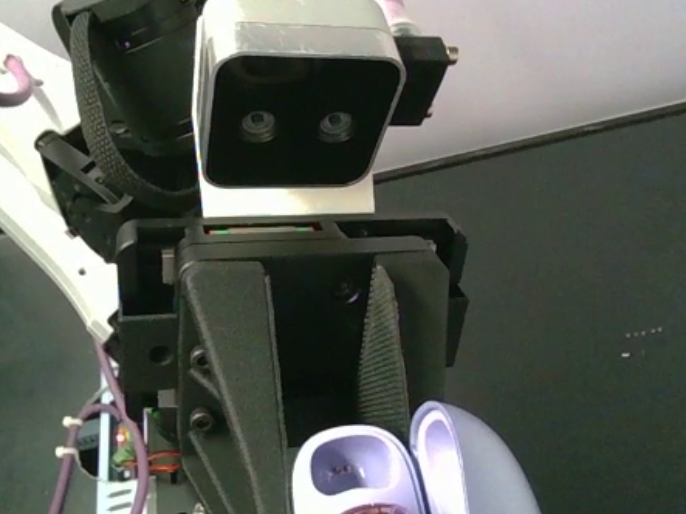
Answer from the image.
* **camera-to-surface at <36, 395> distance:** 0.584 m
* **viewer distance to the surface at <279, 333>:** 0.176 m
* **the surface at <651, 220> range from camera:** 0.663 m
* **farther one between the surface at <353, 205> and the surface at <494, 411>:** the surface at <494, 411>
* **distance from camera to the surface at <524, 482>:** 0.137 m
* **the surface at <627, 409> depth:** 0.528 m
